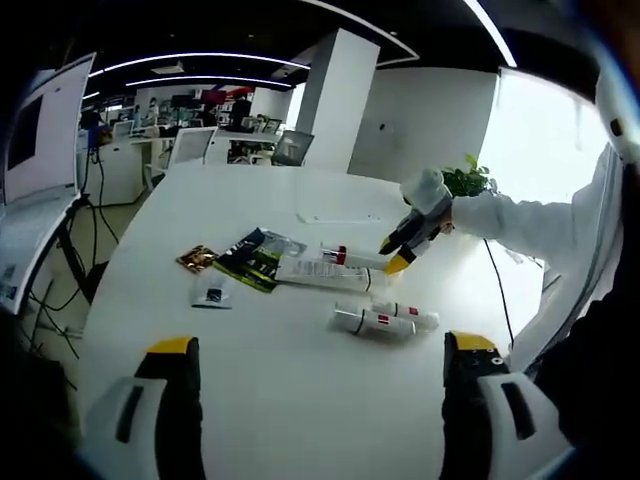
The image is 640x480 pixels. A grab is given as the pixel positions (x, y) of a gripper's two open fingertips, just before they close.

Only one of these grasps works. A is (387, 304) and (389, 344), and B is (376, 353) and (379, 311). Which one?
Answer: A

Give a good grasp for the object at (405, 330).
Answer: [[370, 343], [377, 300]]

